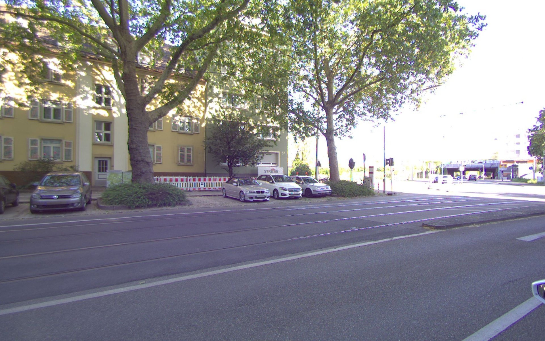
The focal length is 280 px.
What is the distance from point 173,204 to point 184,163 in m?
14.4

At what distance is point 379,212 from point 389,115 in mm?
18580

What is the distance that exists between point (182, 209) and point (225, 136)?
1445 centimetres

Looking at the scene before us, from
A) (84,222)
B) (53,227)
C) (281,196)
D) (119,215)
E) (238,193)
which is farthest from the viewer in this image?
(281,196)

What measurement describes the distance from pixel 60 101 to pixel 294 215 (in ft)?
73.7

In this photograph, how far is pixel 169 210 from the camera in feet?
34.8

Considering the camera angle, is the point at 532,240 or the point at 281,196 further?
the point at 281,196

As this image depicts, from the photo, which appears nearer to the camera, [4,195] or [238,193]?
[4,195]

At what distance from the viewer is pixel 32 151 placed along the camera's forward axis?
68.3ft

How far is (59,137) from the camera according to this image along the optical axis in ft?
71.4

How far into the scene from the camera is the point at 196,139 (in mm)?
27594

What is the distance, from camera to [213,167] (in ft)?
92.2

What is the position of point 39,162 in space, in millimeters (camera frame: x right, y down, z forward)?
(-16250, -694, 19279)

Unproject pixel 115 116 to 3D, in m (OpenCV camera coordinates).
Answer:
(-13.46, -4.53, 23.62)

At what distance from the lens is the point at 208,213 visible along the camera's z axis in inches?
388

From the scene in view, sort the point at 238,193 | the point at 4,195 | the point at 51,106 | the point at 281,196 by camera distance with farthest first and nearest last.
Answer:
the point at 51,106
the point at 281,196
the point at 238,193
the point at 4,195

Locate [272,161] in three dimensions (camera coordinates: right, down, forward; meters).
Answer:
(-0.20, -1.22, 32.58)

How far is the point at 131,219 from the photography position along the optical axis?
335 inches

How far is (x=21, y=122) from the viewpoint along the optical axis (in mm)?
20511

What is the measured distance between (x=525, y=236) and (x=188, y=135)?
25538 millimetres

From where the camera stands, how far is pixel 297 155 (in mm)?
68654

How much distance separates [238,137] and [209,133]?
4.44 metres

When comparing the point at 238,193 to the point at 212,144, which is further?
the point at 212,144
